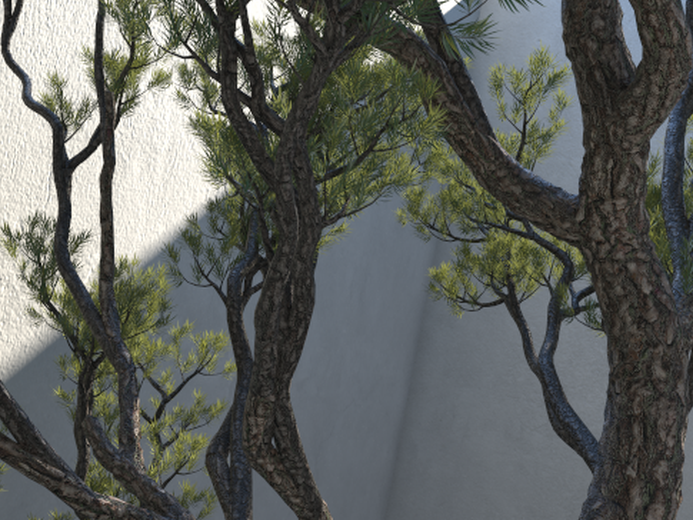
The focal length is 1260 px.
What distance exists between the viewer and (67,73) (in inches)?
126

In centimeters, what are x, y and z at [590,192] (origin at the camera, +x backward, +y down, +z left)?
(-182, -10, -35)

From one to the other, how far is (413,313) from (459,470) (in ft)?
2.15

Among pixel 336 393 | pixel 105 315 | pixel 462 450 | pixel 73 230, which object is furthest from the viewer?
pixel 462 450

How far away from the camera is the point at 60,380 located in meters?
3.30

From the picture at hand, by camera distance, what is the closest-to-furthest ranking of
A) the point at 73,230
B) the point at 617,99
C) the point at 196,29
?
1. the point at 196,29
2. the point at 617,99
3. the point at 73,230

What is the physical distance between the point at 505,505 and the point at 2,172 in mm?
2571

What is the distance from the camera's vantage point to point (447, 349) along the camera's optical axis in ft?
16.7

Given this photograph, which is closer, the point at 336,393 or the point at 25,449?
the point at 25,449

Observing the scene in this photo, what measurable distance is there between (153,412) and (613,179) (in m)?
2.16

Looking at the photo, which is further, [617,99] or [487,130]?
[487,130]

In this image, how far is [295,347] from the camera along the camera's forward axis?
5.29ft

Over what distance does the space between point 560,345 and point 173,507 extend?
3.06 m

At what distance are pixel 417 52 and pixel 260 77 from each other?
45 centimetres

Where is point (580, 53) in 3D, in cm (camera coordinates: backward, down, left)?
(-176, -28, -32)

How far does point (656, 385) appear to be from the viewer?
1.78 metres

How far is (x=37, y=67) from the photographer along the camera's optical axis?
3.12 metres

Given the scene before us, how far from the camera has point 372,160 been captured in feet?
6.07

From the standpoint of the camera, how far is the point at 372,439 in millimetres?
4890

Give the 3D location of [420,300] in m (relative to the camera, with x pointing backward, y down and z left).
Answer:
(-5.12, 0.17, -0.30)

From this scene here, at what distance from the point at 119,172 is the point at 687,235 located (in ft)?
5.90

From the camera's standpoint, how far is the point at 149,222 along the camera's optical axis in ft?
11.6
